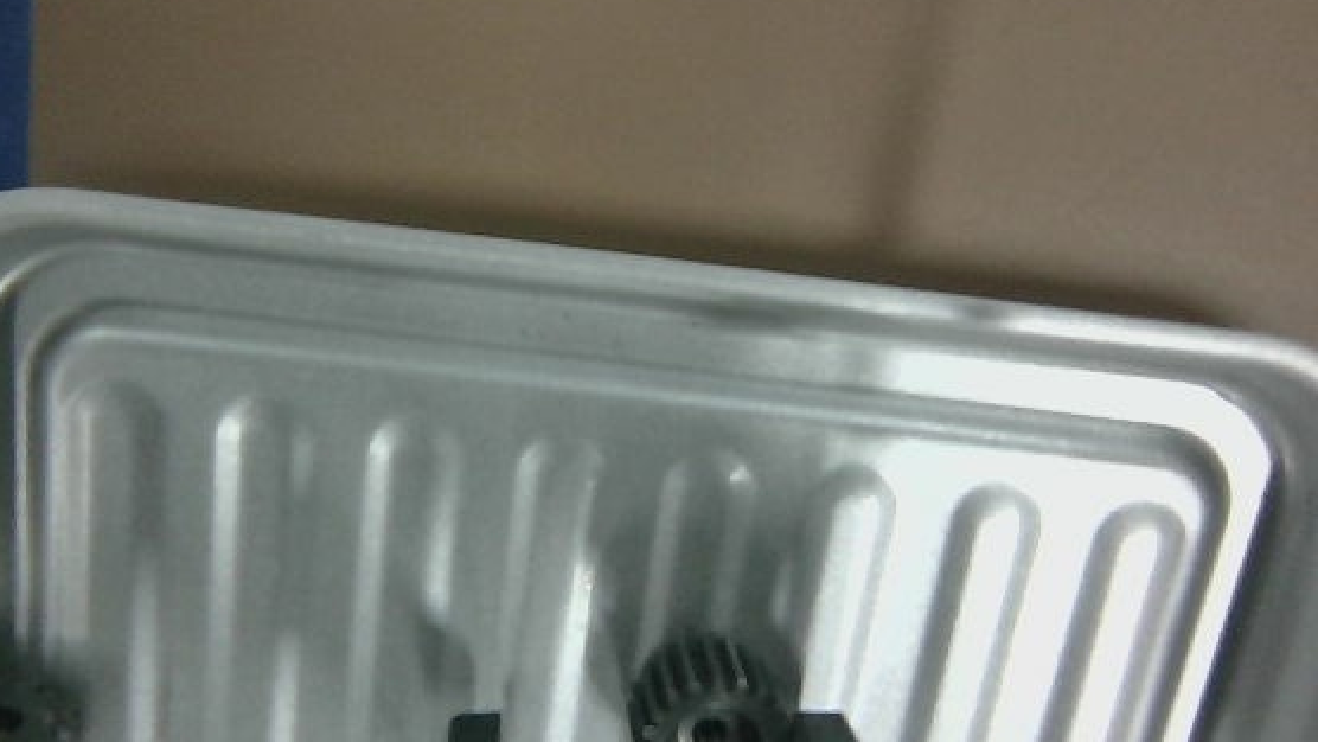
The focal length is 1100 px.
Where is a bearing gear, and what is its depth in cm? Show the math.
Location: (709, 724)
Endpoints: (634, 734), (785, 712)
Span in the image = √((785 - 634)² + (734 - 712)²) = 153 px
Physical span ≈ 2.0 cm
Depth = focal length × physical span / span in the image = 1100 × 2.0 / 153 = 14.4 cm
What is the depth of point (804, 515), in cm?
15.2
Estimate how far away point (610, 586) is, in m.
0.155
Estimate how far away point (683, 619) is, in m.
0.156
